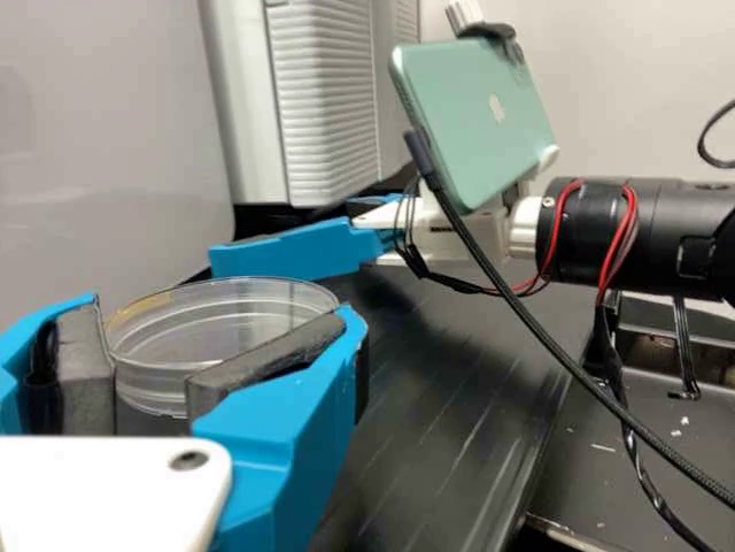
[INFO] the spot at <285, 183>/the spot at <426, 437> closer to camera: The spot at <426, 437>
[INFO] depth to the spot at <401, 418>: 225mm
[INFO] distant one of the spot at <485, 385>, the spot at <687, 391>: The spot at <687, 391>
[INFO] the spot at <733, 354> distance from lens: 476mm
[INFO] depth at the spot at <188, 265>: 407mm
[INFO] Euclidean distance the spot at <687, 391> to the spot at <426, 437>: 182mm
